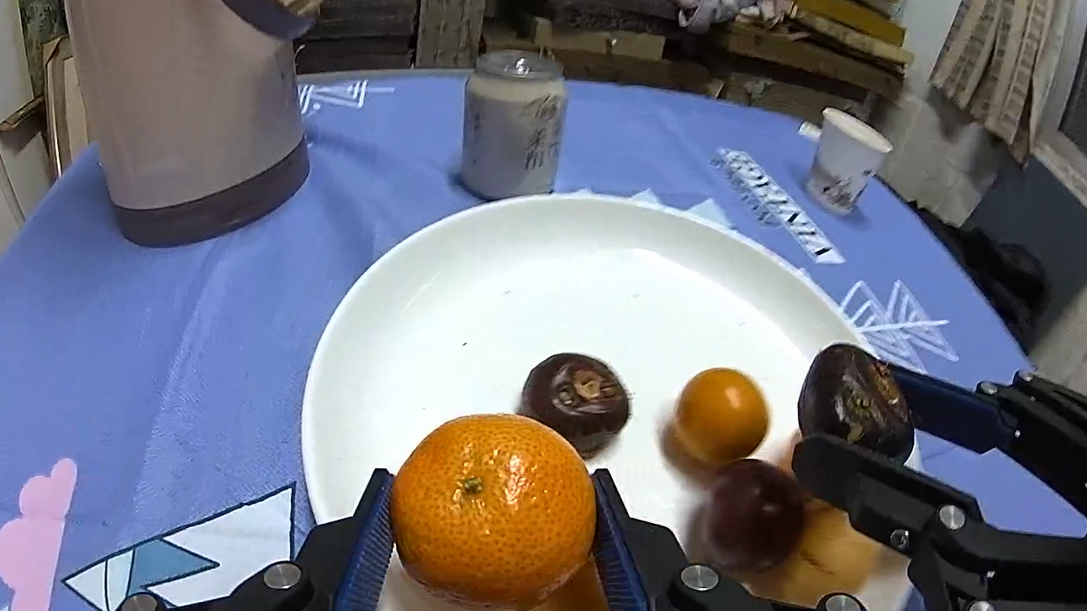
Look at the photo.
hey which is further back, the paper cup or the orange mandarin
paper cup
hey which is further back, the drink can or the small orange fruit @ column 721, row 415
drink can
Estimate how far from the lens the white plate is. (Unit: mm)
243
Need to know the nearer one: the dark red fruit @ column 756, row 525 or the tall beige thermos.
dark red fruit
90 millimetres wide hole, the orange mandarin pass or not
yes
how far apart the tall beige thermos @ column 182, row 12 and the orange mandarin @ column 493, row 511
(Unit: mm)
275
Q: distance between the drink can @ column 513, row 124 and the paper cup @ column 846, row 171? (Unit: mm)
313
